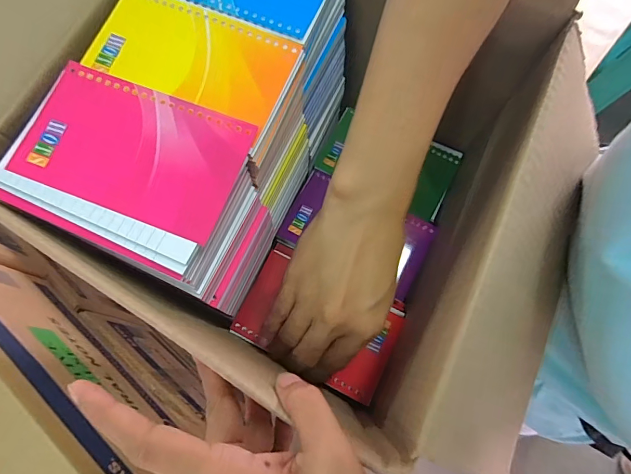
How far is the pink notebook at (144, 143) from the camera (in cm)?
24.0
